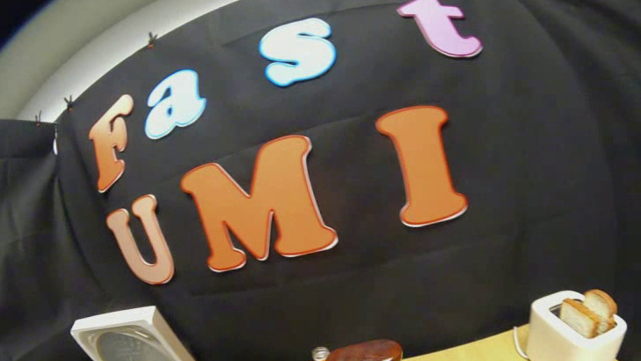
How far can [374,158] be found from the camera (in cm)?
62.6

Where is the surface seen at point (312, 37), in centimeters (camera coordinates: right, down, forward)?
(-3.1, -44.6, 66.9)

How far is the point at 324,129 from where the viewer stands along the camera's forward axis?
2.125 feet

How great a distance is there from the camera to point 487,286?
0.561m

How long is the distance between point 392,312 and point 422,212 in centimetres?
29.4

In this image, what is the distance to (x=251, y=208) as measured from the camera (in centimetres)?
66.5

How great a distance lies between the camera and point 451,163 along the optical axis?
0.594 m

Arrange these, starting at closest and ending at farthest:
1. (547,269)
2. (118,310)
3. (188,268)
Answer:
(547,269), (188,268), (118,310)

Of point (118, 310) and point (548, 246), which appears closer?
point (548, 246)

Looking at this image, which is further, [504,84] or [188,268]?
[188,268]

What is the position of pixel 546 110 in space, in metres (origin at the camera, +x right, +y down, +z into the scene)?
(0.577, -0.254, 0.543)

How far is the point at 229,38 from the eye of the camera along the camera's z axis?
715 millimetres

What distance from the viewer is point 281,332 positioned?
0.653 meters

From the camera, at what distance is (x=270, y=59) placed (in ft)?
2.248

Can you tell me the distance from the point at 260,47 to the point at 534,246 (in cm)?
93.7

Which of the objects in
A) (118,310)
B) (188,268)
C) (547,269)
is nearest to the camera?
(547,269)

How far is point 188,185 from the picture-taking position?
0.696 metres

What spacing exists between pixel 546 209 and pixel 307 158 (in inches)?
24.36

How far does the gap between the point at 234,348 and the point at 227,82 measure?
0.881 metres

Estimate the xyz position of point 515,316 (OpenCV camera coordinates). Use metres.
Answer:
(0.535, 0.393, 0.536)

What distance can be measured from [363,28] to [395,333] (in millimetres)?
922

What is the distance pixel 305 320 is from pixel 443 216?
0.465 metres

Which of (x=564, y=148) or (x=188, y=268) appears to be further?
(x=188, y=268)
